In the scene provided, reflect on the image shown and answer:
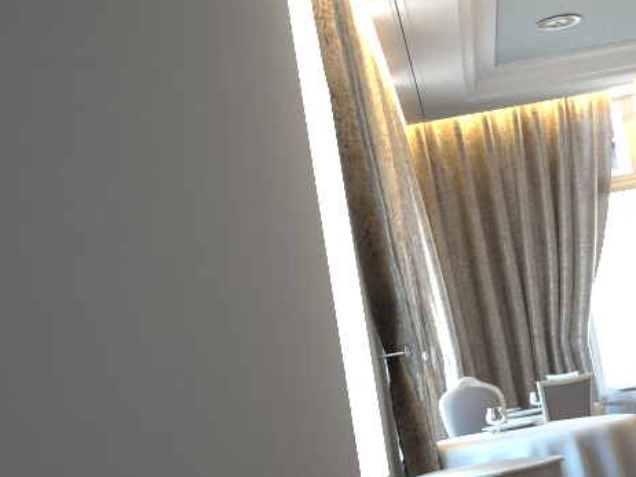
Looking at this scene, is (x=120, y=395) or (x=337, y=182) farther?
(x=337, y=182)

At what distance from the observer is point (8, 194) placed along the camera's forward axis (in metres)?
1.80

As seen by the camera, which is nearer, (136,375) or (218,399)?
(136,375)

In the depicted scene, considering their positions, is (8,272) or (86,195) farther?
(86,195)

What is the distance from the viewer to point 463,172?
13.4 metres

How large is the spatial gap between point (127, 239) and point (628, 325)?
18.2 meters

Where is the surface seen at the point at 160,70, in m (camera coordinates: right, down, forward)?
(-0.37, -0.40, 2.90)

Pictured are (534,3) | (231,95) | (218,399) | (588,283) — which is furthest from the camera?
(588,283)

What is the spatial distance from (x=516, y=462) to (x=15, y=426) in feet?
16.1

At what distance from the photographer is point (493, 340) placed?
1308 centimetres

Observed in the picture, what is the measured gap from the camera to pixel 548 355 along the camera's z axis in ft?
43.1

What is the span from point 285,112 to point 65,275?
3139mm

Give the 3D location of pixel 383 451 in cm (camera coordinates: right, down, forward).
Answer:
(37, 120, 691)

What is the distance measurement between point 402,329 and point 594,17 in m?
5.04

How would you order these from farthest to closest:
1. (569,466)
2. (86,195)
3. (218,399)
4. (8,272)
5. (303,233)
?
(569,466)
(303,233)
(218,399)
(86,195)
(8,272)

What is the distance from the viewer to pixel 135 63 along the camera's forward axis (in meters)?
2.68

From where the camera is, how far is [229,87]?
3809 mm

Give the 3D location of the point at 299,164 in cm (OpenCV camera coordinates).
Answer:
(-8, -32, 522)

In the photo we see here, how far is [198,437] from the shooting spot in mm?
2683

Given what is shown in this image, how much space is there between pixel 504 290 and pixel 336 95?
22.0ft

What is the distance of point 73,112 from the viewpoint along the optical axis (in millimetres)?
2177

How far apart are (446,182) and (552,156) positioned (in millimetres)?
1217

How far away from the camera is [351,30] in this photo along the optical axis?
779 cm
